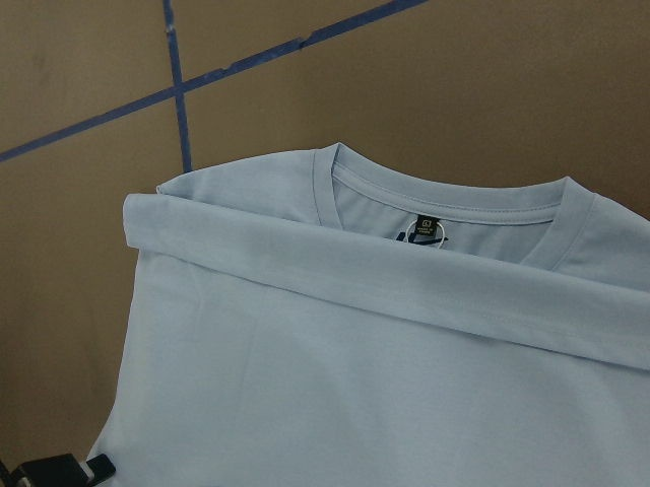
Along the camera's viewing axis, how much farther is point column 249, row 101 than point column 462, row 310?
81 mm
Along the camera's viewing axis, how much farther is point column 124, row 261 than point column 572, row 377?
153 mm
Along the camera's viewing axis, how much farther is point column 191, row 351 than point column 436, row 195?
76 mm
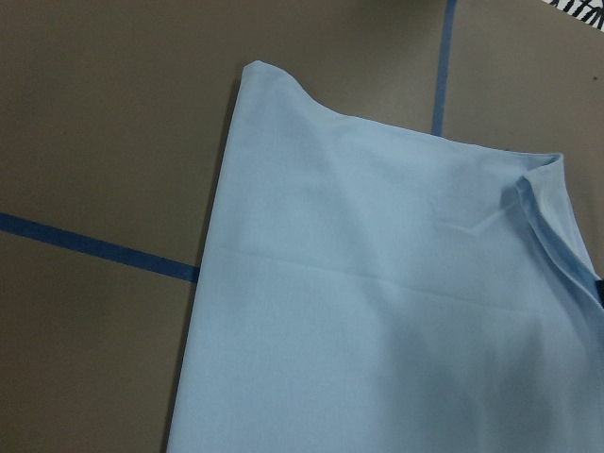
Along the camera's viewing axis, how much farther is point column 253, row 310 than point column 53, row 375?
40 mm
